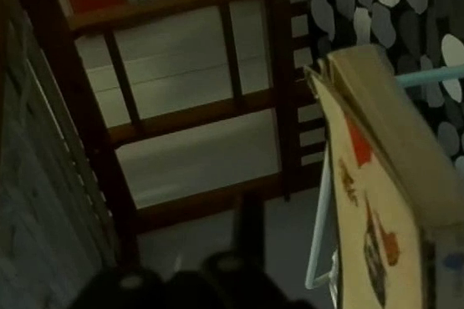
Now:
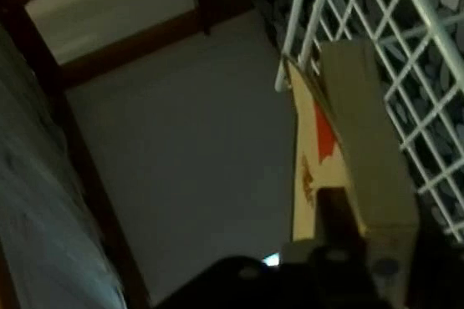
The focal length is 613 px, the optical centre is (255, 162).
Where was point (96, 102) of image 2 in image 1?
[165, 250]
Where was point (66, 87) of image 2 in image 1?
[139, 231]
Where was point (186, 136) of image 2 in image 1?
hidden
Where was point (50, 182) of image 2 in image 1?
out of view
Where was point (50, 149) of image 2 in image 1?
hidden
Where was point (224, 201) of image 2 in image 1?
out of view
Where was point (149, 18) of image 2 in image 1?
[232, 176]
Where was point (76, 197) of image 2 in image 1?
out of view
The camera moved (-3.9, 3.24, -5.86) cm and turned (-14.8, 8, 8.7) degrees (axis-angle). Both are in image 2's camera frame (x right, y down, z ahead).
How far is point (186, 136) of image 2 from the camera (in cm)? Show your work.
In image 1: hidden, so can't triangulate
Depth ~ 188.9 cm
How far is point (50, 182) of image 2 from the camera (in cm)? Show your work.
In image 1: out of view, so can't triangulate
Depth ~ 127.0 cm
